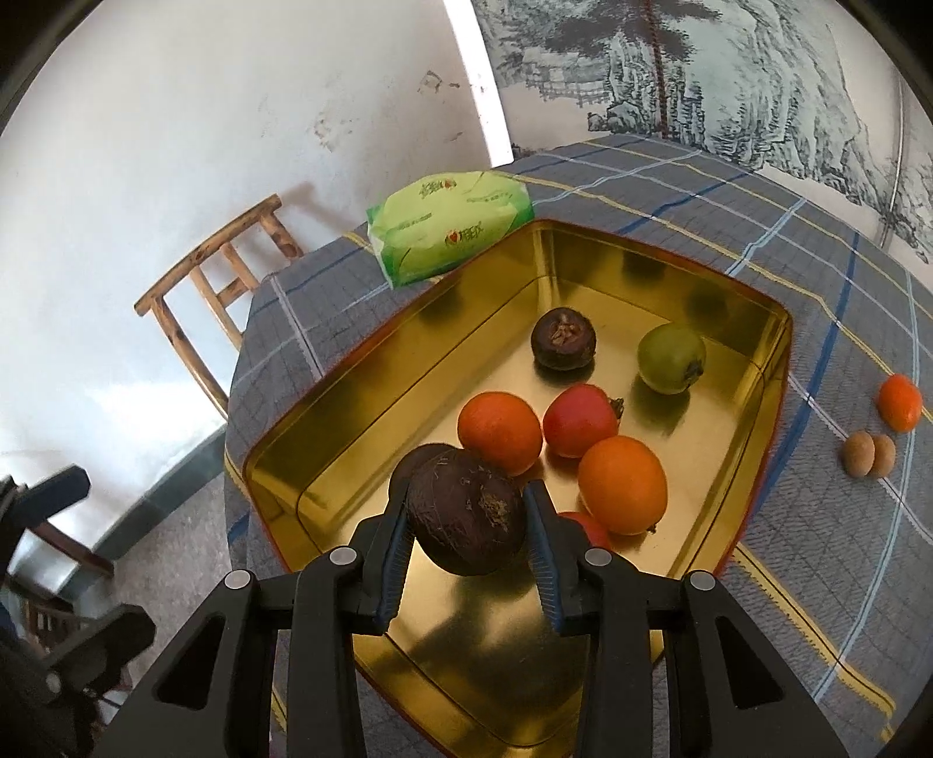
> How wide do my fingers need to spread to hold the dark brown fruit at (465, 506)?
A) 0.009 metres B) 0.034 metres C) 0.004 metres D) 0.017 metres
B
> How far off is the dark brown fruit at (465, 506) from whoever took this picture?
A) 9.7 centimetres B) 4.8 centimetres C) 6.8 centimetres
A
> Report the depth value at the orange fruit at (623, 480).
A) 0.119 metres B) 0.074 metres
A
